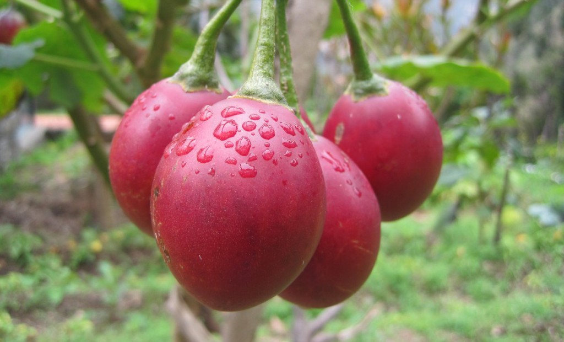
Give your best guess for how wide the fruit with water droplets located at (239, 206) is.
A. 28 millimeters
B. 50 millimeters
B.
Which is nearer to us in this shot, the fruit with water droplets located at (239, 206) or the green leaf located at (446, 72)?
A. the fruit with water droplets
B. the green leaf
A.
